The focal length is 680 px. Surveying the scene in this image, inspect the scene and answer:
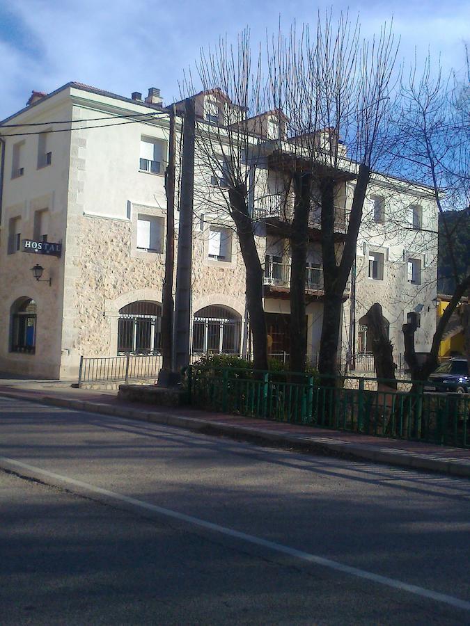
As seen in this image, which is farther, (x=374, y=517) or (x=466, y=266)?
(x=466, y=266)

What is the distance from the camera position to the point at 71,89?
2303cm

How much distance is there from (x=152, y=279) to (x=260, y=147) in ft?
36.0

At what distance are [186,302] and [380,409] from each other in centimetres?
541

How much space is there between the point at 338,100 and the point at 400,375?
58.7 feet

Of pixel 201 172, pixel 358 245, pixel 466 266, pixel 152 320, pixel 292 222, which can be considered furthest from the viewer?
pixel 358 245

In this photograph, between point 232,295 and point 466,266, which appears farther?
point 232,295

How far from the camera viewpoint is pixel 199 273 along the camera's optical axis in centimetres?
2636

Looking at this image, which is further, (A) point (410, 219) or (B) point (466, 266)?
(A) point (410, 219)

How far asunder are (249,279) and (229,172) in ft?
7.91

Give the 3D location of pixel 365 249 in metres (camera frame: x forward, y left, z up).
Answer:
(32.31, -6.19, 3.03)

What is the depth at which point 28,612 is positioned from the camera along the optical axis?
391 cm

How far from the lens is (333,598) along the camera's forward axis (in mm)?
4277

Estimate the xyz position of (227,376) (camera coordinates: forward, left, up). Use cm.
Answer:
(1391, 16, -130)

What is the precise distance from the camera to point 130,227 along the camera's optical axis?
80.6 ft

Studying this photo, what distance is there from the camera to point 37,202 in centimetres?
2478

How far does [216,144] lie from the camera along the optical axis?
681 inches

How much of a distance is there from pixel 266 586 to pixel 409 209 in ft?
54.4

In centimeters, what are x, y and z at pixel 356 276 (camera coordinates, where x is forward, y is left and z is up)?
(3130, -561, 168)

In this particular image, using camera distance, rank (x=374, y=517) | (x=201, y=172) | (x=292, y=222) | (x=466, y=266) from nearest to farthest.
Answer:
(x=374, y=517) < (x=292, y=222) < (x=201, y=172) < (x=466, y=266)

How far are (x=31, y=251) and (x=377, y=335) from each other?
12.2 meters

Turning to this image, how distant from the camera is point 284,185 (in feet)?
52.0

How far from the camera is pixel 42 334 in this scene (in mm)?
23953
